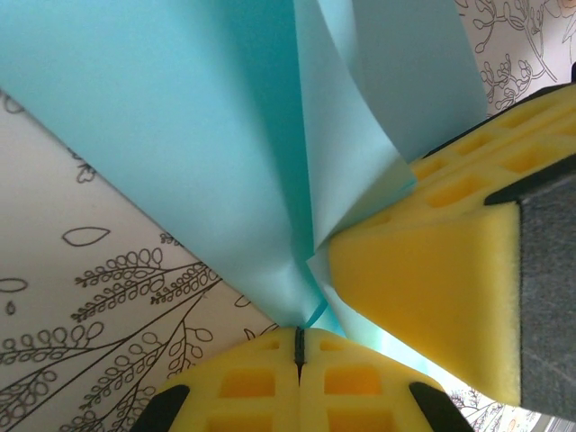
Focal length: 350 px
Input: which one is more distant the paper plane at pixel x=180, y=135 or point x=398, y=130
Output: point x=398, y=130
Input: which one is more distant point x=380, y=147 or point x=446, y=63
Output: point x=446, y=63
Input: which one is more distant point x=266, y=337 or point x=61, y=391
Output: point x=266, y=337
Input: Depth estimate for point x=200, y=381, please. Measure in centimetres.
Output: about 6.6 centimeters
Input: Point x=101, y=372 is how far from the camera? Measure in centimetres.
Output: about 6.7 centimeters
Input: Please estimate how far point x=101, y=372 lies from the paper plane at pixel x=180, y=135. Measure in centimetres.
Output: about 4.8 centimeters
Input: How far apart are point x=61, y=391 and point x=446, y=63 in real space, point to point? Measure in centimetres.
Output: about 12.8 centimeters
